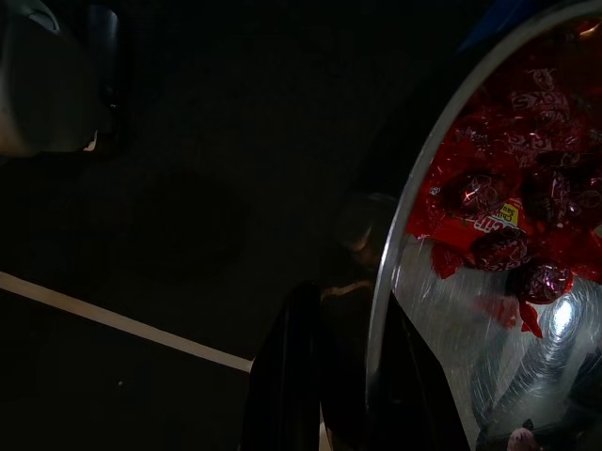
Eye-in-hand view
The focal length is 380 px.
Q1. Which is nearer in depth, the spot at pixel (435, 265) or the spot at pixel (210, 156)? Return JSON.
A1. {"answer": "spot at pixel (435, 265)"}

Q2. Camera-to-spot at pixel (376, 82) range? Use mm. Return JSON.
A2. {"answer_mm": 633}

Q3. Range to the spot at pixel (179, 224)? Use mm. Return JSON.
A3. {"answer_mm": 636}

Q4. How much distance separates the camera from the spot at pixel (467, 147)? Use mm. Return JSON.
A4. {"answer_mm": 132}

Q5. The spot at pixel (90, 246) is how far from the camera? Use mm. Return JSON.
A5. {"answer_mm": 631}

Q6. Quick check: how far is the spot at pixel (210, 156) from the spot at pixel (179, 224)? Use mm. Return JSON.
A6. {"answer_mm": 125}

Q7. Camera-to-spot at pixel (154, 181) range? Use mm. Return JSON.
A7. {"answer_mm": 615}

